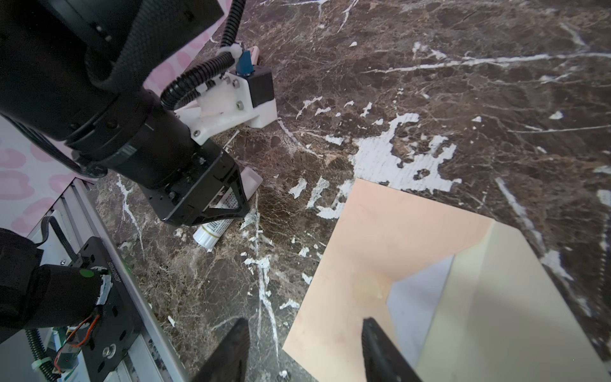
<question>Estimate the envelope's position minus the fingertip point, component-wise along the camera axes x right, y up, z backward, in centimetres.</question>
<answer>(6.8, 1.2, -9.4)</answer>
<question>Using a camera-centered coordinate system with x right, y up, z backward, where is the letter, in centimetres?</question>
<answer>(8.8, -7.2, -16.2)</answer>
